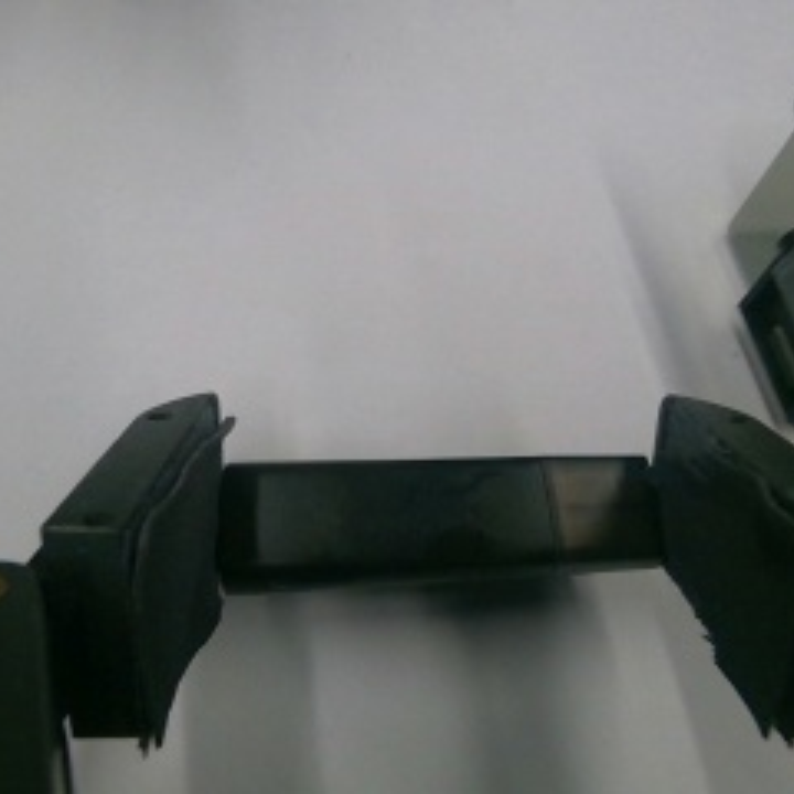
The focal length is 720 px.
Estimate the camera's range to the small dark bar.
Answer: 8.6 cm
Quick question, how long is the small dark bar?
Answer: 5.2 cm
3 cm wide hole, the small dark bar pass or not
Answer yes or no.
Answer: Yes
